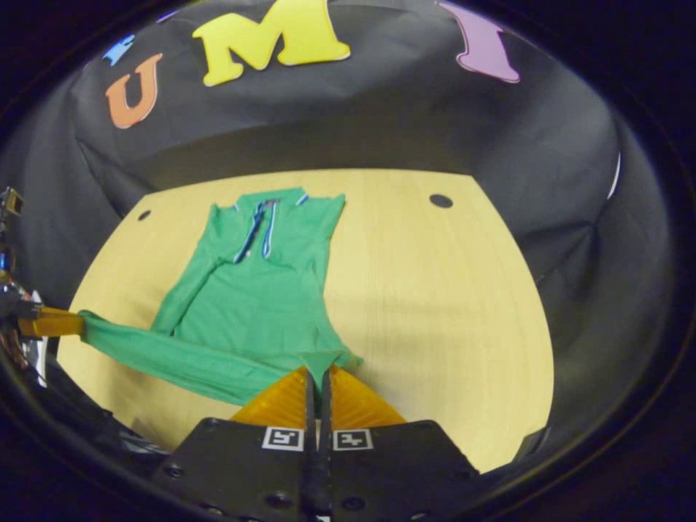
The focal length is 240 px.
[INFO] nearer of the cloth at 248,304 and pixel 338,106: cloth at 248,304
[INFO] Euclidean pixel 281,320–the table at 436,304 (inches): 8.7
